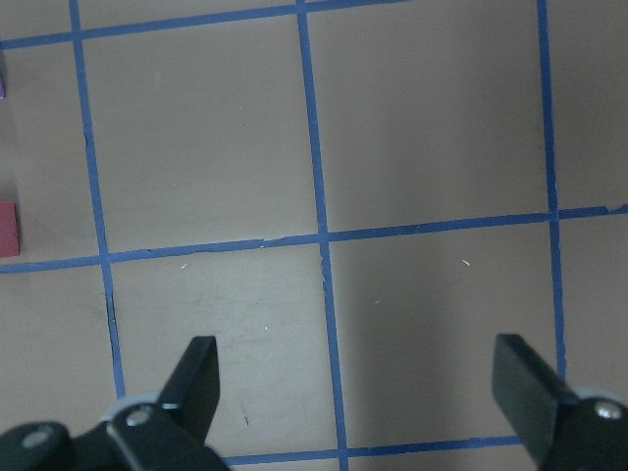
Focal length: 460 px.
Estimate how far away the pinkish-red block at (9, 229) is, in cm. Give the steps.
Physical size ≈ 5.9 cm
Edge pixels: (9, 202), (9, 256)
Size in pixels = 256 - 202 = 54 px
Distance = focal length × physical size / size in pixels = 460 × 5.9 / 54 = 50.3 cm
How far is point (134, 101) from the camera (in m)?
0.49
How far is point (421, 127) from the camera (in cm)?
47.7
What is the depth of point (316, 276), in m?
0.49
